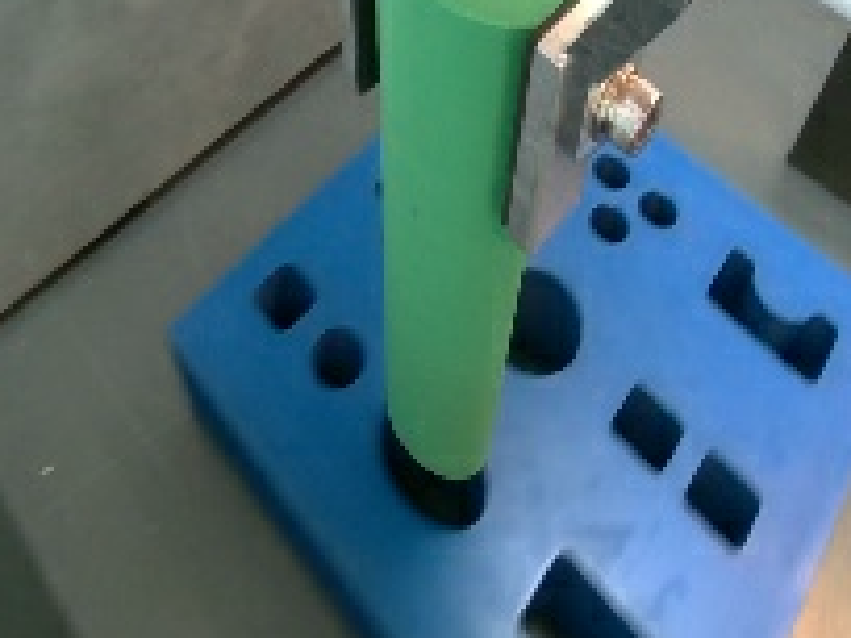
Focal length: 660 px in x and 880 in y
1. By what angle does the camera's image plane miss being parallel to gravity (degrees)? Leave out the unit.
56
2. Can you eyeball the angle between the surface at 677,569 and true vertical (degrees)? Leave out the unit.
89
